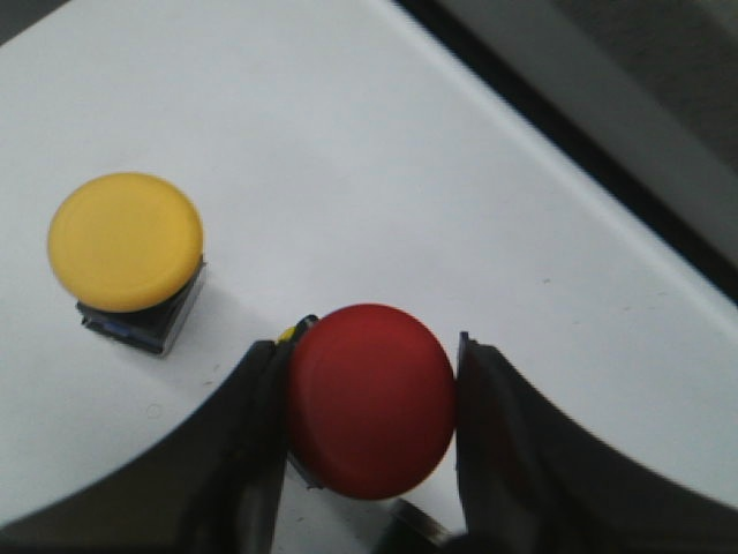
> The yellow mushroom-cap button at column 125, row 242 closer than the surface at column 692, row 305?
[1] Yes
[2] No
1
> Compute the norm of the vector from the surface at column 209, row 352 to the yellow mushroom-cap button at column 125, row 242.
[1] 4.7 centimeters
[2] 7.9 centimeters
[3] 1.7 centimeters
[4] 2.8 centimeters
2
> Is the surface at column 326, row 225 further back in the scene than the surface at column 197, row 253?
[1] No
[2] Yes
2
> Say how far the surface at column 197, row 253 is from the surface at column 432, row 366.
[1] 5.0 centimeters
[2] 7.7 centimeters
2
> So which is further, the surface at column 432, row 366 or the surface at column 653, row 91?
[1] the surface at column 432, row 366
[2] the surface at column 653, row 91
2
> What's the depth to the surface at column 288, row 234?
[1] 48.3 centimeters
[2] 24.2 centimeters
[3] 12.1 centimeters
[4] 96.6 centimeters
2
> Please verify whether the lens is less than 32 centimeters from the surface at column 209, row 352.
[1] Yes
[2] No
1
